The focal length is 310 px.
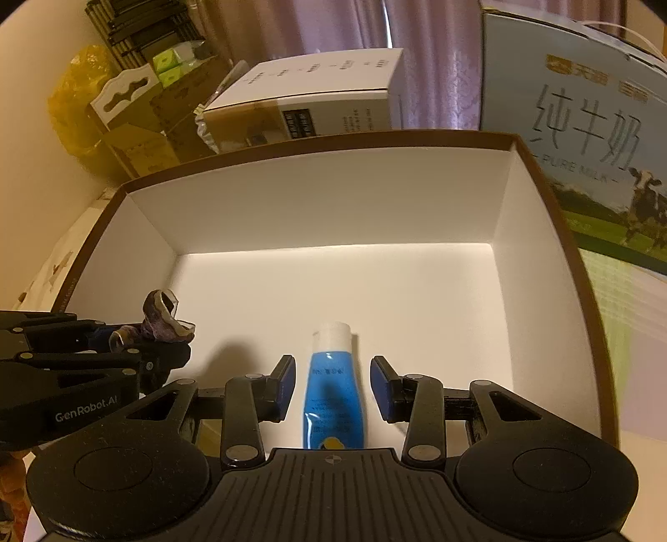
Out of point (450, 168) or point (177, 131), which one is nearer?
point (450, 168)

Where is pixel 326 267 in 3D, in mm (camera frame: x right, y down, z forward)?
(-6, -19, 281)

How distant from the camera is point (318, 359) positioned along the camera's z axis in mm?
210

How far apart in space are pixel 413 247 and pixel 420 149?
0.102m

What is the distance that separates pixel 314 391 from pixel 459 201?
17.8 cm

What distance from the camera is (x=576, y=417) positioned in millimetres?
100

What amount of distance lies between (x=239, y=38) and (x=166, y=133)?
78.9 cm

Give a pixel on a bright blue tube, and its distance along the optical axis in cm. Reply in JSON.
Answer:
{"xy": [332, 400], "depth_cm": 19.8}

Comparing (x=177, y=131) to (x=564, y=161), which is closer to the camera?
(x=564, y=161)

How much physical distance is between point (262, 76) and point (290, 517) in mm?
353

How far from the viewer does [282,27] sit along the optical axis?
0.976 meters

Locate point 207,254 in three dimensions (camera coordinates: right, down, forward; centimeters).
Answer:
(-13.8, -3.7, 32.2)

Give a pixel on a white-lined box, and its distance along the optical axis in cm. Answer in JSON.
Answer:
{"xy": [333, 217], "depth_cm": 25.8}

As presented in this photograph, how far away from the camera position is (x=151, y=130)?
71.9 cm

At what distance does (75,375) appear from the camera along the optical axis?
0.094m

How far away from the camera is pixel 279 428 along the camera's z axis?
0.211 metres

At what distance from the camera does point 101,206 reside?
3.560 feet

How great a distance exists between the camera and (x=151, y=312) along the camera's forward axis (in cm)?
16.1

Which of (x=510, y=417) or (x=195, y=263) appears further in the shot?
(x=195, y=263)
